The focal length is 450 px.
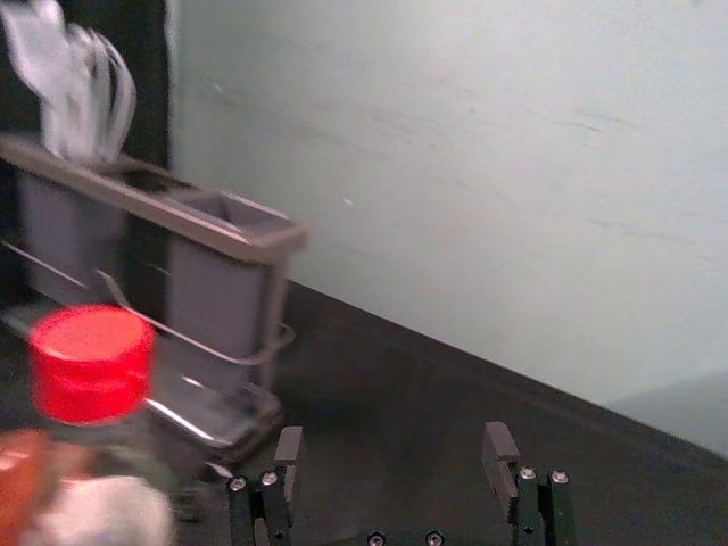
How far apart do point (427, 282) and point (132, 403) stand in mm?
736

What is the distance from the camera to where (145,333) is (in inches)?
5.14

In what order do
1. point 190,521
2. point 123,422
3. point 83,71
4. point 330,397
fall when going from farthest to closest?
point 330,397, point 83,71, point 190,521, point 123,422

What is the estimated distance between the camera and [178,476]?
29.1cm

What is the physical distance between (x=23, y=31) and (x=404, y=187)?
58.9 cm

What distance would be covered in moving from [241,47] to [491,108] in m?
0.48

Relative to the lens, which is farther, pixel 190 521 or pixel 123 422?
pixel 190 521

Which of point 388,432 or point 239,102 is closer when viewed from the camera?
point 388,432

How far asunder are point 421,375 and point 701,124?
0.53 metres

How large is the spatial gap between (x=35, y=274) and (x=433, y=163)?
1.949 ft

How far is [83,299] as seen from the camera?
0.35 m

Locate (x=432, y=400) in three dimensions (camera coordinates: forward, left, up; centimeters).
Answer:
(42.6, -6.6, -12.1)

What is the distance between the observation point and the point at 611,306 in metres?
0.72

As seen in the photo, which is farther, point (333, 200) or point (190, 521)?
point (333, 200)

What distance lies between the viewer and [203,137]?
36.90 inches

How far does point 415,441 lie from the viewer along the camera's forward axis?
375mm

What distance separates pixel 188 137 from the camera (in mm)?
951

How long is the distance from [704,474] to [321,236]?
68.3 centimetres

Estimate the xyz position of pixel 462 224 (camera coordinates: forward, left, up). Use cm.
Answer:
(78.1, -17.2, 8.6)

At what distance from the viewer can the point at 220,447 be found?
30.0 cm

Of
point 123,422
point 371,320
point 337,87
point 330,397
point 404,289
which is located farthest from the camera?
point 404,289

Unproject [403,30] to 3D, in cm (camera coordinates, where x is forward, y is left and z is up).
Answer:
(72.1, -6.5, 39.5)

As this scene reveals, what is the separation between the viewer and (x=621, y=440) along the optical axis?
0.43m
